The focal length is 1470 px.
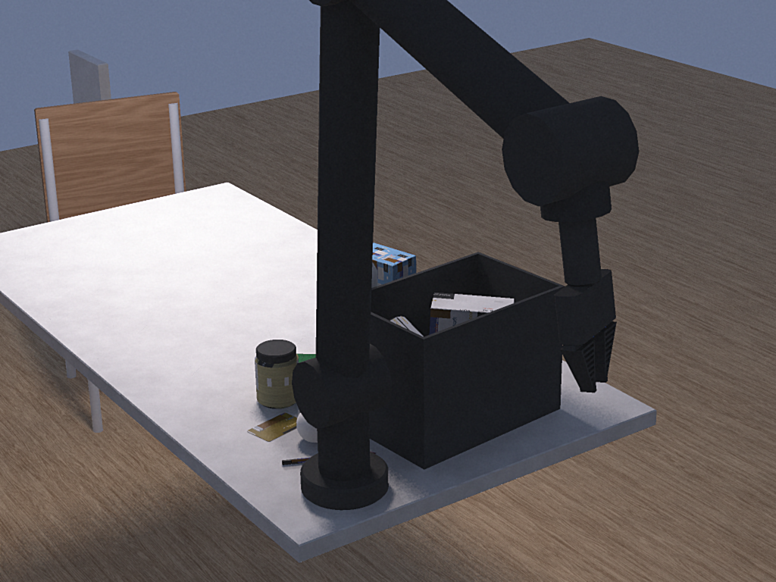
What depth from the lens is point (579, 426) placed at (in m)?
2.366

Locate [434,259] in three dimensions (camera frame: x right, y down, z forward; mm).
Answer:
(170, -115, 5360)

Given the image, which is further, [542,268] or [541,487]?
[542,268]

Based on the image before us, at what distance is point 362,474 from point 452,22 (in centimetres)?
75.3

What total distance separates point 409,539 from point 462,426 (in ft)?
4.706

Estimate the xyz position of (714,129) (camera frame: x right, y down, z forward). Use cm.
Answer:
(151.4, -74.9, 679.9)

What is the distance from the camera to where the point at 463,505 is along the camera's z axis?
3.793 meters

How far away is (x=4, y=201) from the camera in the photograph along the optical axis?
601.8 centimetres

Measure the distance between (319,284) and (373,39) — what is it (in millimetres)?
361

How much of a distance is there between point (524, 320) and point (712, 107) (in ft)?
16.772

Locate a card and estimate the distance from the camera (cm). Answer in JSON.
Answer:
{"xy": [274, 427], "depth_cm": 237.5}

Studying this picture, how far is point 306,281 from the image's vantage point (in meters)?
2.940

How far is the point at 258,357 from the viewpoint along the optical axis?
241.1 cm

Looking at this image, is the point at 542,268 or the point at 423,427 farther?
the point at 542,268

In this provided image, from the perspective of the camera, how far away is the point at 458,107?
7197 millimetres

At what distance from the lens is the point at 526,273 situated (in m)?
2.390

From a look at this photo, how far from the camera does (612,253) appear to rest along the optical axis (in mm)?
5390

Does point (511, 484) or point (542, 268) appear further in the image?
point (542, 268)
